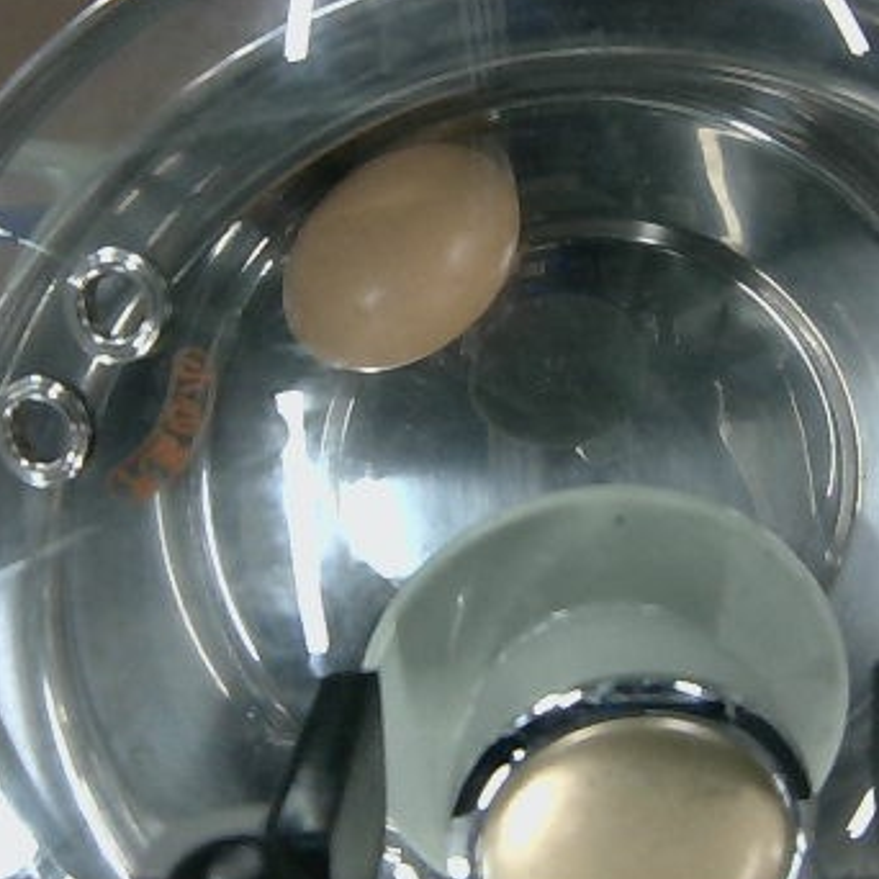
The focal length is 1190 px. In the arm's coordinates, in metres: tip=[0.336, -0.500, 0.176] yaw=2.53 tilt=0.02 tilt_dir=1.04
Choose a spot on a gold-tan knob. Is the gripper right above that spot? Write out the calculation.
Gold-tan knob: at (638, 839)
Going straight down, the gripper lands at: (625, 731)
Gap right in the image: about 0.000 m
Gap up in the image: about -0.004 m
Image right, in the arm's axes = (cos(yaw), sin(yaw)) = (cos(2.53), sin(2.53)) = (-0.819, 0.574)
Image up, in the arm's axes = (-sin(yaw), cos(yaw)) = (-0.574, -0.819)
Move = gap right * image right + gap up * image up = 0.000 * (-0.819, 0.574) + (-0.004) * (-0.574, -0.819) = (0.002, 0.003) m
Target = tip + move = (0.336, -0.500) + (0.002, 0.003) = (0.338, -0.497) m
Distance to move = sqrt(0.002^2 + 0.003^2) = 0.004 m
Lined up (within 0.02 m)? 0.004 < 0.02, so yes
